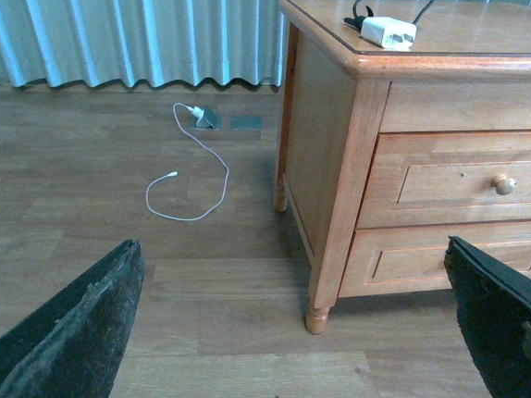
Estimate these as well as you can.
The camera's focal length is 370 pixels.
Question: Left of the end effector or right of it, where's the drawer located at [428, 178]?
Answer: right

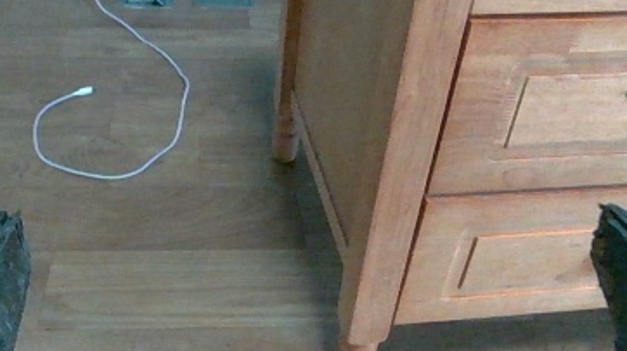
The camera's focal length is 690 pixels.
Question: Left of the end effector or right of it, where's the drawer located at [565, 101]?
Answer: right

